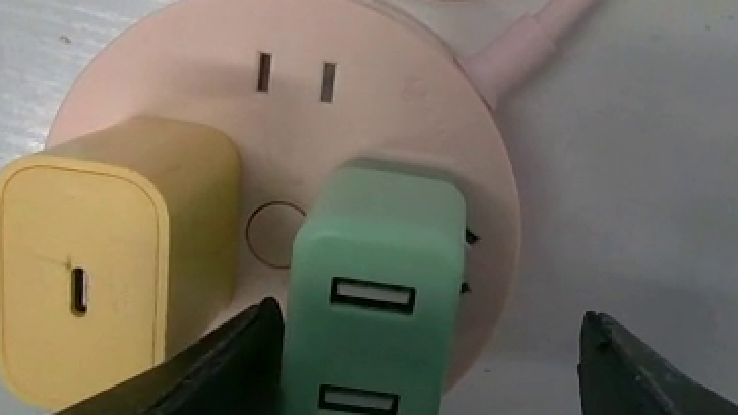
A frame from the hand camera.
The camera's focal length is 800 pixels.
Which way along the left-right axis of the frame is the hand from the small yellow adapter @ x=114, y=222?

right

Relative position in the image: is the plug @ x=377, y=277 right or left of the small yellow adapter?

right

